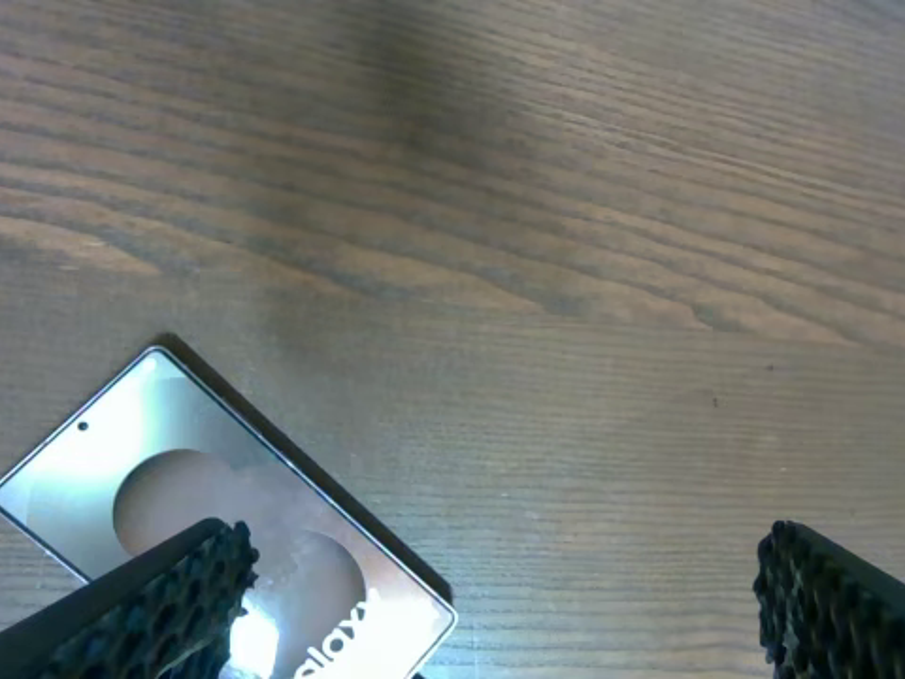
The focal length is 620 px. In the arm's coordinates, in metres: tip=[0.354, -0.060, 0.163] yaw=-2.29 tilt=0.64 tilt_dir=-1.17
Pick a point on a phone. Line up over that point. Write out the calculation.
Phone: pixel (159, 461)
Going straight down, the gripper lands at: (378, 463)
Error right in the picture: about -0.081 m
Error up in the picture: about 0.003 m
Picture right, in the arm's axes = (cos(yaw), sin(yaw)) = (cos(-2.29), sin(-2.29)) = (-0.659, -0.752)
Picture up, in the arm's axes = (-sin(yaw), cos(yaw)) = (0.752, -0.659)
Move = error right * picture right + error up * picture up = -0.081 * (-0.659, -0.752) + 0.003 * (0.752, -0.659) = (0.056, 0.059) m
Goal = tip + move = (0.354, -0.060) + (0.056, 0.059) = (0.410, -0.001) m
Length of the move = sqrt(0.056^2 + 0.059^2) = 0.081 m
Lined up before the move (within 0.02 m)? 0.081 >= 0.02, so no
